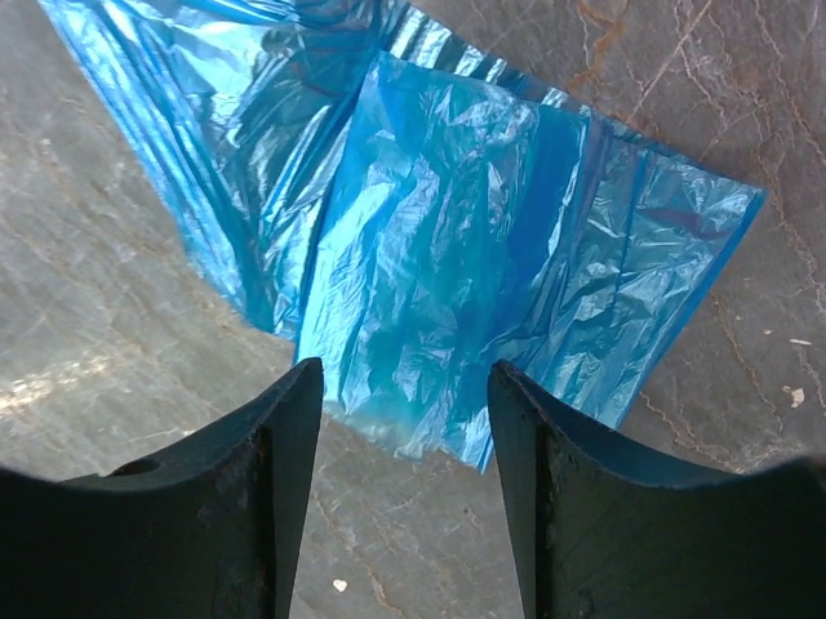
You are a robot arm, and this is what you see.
Would the blue trash bag at x=230, y=96 remain out ahead of the end effector after it moves 40mm forward?
Options: No | Yes
Answer: Yes
Looking at the gripper, is the blue trash bag at x=230, y=96 off to its left or its right?
Options: right | left
Answer: left
